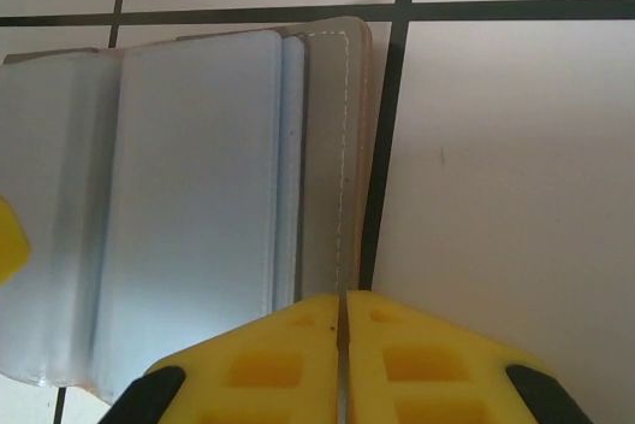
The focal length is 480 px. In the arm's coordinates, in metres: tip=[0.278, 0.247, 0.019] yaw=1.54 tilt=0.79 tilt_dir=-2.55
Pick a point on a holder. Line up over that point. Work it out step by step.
Holder: pixel (190, 210)
Where the gripper would land: (365, 310)
Error right in the image ≈ -0.039 m
Error up in the image ≈ 0.022 m
Image right, in the arm's axes = (cos(yaw), sin(yaw)) = (cos(1.54), sin(1.54)) = (0.031, 1.000)
Image up, in the arm's axes = (-sin(yaw), cos(yaw)) = (-1.000, 0.031)
Move = error right × image right + error up × image up = -0.039 × (0.031, 1.000) + 0.022 × (-1.000, 0.031) = (-0.023, -0.038) m
Goal = tip + move = (0.278, 0.247) + (-0.023, -0.038) = (0.255, 0.209) m
Length of the move = √((-0.023)² + (-0.038)²) = 0.044 m
Lined up already (within 0.02 m)? 0.044 ≥ 0.02, so no
